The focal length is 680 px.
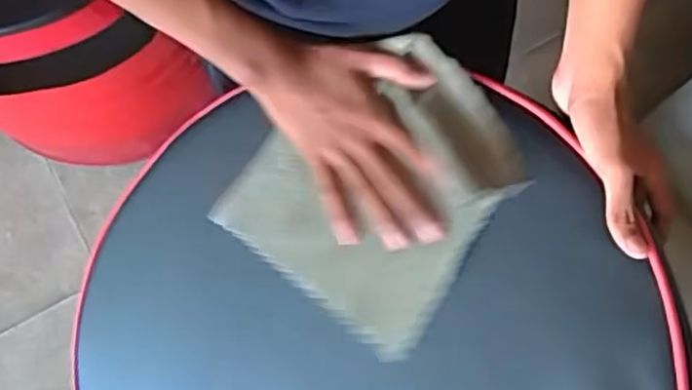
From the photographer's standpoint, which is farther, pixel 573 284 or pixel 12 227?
pixel 12 227

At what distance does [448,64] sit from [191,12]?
0.201 metres

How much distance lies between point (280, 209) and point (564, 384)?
0.265m

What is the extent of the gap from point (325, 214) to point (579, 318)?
0.704 feet

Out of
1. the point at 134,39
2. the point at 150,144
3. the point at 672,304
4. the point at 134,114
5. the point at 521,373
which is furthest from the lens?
the point at 150,144

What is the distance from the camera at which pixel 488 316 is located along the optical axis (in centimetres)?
53.4

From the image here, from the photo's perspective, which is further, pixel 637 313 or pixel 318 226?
pixel 318 226

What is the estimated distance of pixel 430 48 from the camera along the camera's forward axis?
534 millimetres

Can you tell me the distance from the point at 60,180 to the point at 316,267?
0.987m

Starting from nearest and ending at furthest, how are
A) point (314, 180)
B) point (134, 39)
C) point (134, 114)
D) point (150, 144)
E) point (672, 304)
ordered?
point (672, 304) < point (314, 180) < point (134, 39) < point (134, 114) < point (150, 144)

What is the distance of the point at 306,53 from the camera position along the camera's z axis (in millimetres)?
547

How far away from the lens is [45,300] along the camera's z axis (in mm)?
1317

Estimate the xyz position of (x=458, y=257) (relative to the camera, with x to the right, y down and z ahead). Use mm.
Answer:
(87, 48, 520)

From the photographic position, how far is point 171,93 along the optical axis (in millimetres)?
1172

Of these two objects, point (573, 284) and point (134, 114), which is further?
point (134, 114)

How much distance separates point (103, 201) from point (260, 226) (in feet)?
3.008

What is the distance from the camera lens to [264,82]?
1.787 ft

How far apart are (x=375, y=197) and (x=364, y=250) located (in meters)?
0.044

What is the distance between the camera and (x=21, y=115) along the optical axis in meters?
1.076

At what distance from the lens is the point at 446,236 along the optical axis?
524mm

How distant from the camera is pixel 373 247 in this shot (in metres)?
0.549

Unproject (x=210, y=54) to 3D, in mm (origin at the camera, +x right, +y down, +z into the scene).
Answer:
(-106, -110, 527)

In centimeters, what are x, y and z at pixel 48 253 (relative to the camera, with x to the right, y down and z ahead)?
(-59.1, 11.7, 134.2)
